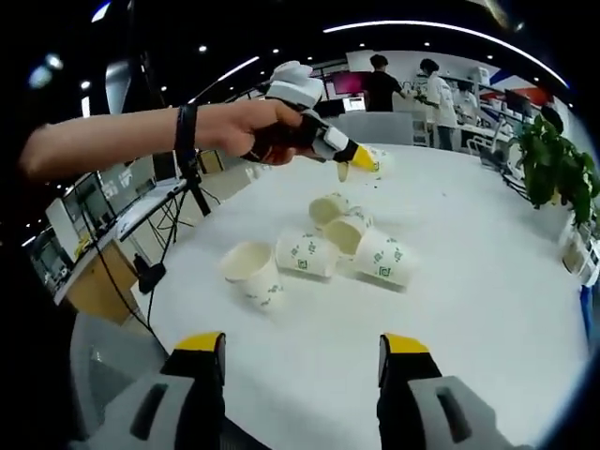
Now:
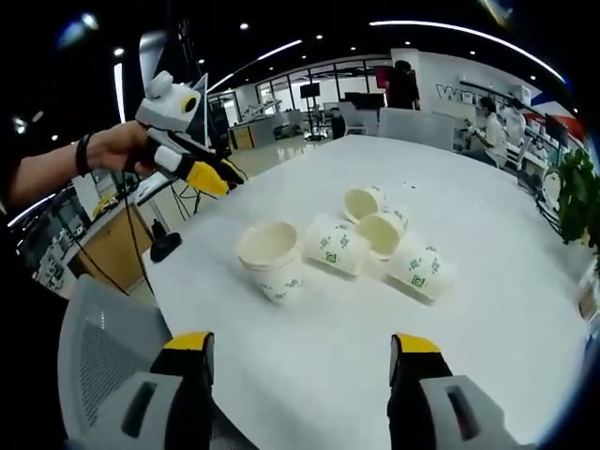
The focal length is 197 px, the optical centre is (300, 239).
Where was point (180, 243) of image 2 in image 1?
[165, 272]
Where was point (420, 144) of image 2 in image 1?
[381, 144]
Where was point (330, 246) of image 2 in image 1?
[300, 254]
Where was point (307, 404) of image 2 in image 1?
[303, 395]
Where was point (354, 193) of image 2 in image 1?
[317, 203]
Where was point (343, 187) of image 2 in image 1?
[309, 199]
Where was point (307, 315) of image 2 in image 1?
[290, 317]
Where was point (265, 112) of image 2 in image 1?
hidden
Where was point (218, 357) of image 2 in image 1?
hidden
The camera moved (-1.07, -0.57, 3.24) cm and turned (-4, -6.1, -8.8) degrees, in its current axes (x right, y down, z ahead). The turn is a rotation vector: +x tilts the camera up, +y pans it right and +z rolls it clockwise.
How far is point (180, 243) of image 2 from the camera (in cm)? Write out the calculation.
Same point in image 1: (165, 272)
Lens distortion: too large to triangulate
Depth ≈ 42.0 cm
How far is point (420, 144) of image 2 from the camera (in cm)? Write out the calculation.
Same point in image 1: (381, 144)
Lens distortion: too large to triangulate
Depth ≈ 79.2 cm
